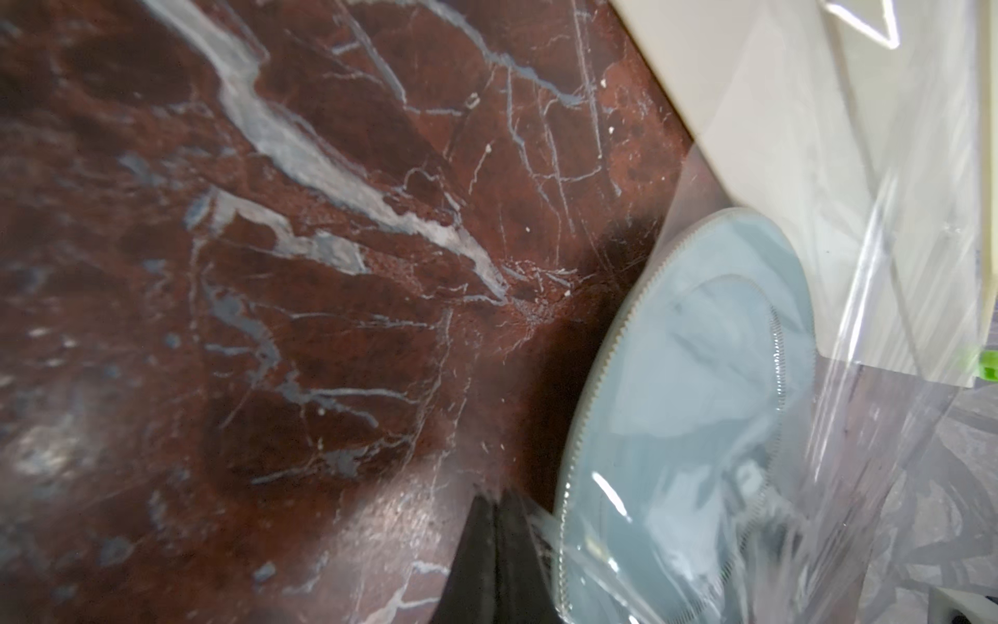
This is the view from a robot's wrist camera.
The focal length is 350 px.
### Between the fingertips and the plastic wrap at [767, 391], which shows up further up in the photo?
the plastic wrap at [767, 391]

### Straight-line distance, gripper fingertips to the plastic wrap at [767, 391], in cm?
20.1 centimetres

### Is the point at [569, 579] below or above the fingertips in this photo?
below

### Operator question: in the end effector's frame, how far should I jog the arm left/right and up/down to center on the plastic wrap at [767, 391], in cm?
16.4 centimetres right; 4.9 centimetres down

